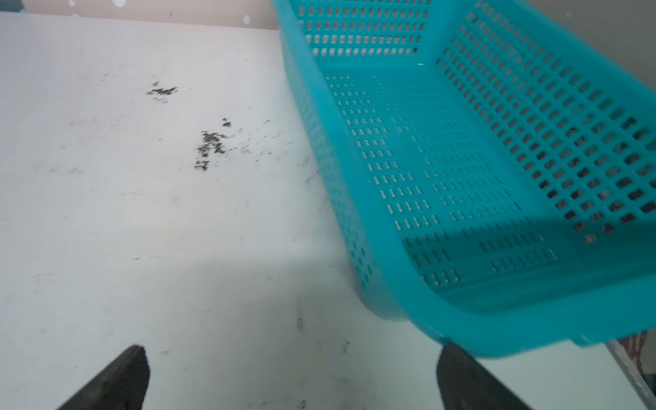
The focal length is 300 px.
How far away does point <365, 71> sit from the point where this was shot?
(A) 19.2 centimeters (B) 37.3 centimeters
(B)
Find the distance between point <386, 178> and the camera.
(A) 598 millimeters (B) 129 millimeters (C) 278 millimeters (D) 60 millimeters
(C)
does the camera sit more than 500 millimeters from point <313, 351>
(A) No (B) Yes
(A)
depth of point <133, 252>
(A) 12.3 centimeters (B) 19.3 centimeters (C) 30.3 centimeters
(B)
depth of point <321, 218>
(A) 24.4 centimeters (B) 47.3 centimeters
(A)
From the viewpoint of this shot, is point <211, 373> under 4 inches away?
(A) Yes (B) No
(B)
